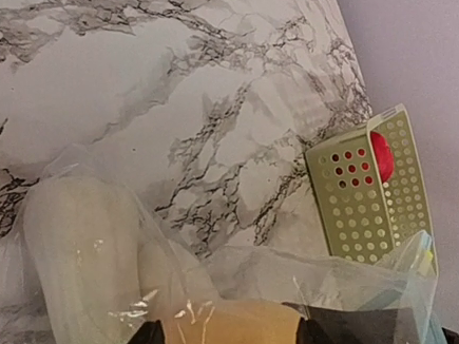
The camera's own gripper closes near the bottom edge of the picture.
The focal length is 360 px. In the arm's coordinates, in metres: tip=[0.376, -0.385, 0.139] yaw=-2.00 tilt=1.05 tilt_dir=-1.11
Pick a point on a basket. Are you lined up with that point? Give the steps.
Basket: at (369, 217)
Going straight down, the gripper lands at: (65, 297)
Gap right in the picture ≈ 0.285 m
Gap up in the picture ≈ 0.064 m
Picture right, in the arm's axes = (cos(yaw), sin(yaw)) = (cos(-2.00), sin(-2.00)) = (-0.416, -0.909)
Picture up, in the arm's axes = (-sin(yaw), cos(yaw)) = (0.909, -0.416)
Move = gap right × picture right + gap up × picture up = 0.285 × (-0.416, -0.909) + 0.064 × (0.909, -0.416) = (-0.060, -0.286) m
Target = tip + move = (0.376, -0.385) + (-0.060, -0.286) = (0.316, -0.671) m
Distance to move = √((-0.060)² + (-0.286)²) = 0.292 m
Lined up (within 0.02 m)? 0.292 ≥ 0.02, so no
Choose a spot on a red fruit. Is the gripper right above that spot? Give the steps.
Red fruit: at (385, 155)
Going straight down, the gripper lands at: (65, 297)
Gap right in the picture ≈ 0.334 m
Gap up in the picture ≈ 0.141 m
Picture right, in the arm's axes = (cos(yaw), sin(yaw)) = (cos(-2.00), sin(-2.00)) = (-0.416, -0.909)
Picture up, in the arm's axes = (-sin(yaw), cos(yaw)) = (0.909, -0.416)
Move = gap right × picture right + gap up × picture up = 0.334 × (-0.416, -0.909) + 0.141 × (0.909, -0.416) = (-0.011, -0.362) m
Target = tip + move = (0.376, -0.385) + (-0.011, -0.362) = (0.365, -0.747) m
Distance to move = √((-0.011)² + (-0.362)²) = 0.362 m
Lined up (within 0.02 m)? 0.362 ≥ 0.02, so no
